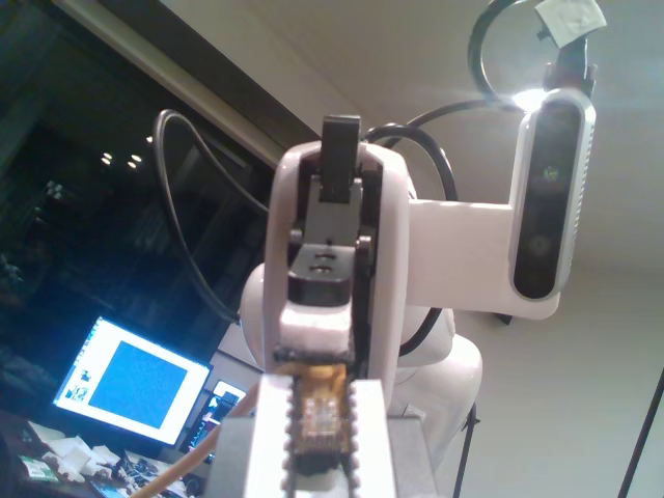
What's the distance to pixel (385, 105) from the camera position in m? 2.5
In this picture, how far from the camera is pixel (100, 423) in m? 1.8
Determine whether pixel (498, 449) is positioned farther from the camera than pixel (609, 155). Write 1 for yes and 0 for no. 1
